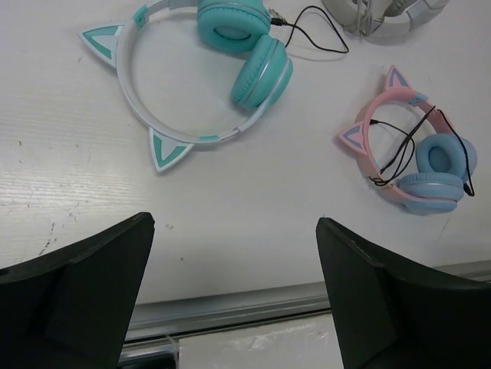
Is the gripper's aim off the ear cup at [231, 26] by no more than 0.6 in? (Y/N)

N

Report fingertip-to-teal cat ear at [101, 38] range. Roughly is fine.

About 11 in straight-line.

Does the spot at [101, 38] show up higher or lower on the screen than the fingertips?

The spot at [101, 38] is higher in the image.

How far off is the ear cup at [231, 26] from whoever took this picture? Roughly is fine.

14 in from the camera.

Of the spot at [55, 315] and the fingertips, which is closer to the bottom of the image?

The spot at [55, 315] is closer to the bottom edge than the fingertips.

